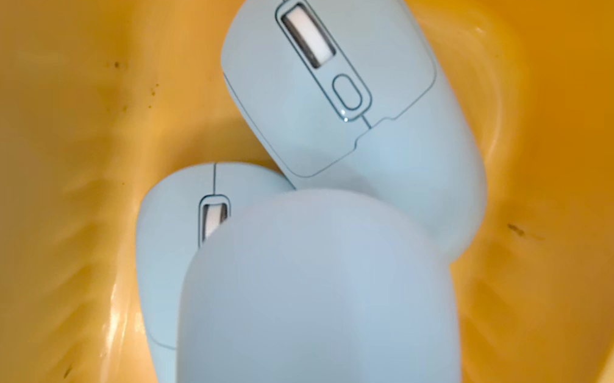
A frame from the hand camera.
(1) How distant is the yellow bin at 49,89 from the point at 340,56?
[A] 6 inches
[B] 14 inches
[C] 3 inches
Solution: C
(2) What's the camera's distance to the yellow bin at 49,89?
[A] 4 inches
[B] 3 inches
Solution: A
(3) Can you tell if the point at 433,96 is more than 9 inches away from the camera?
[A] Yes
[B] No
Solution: B
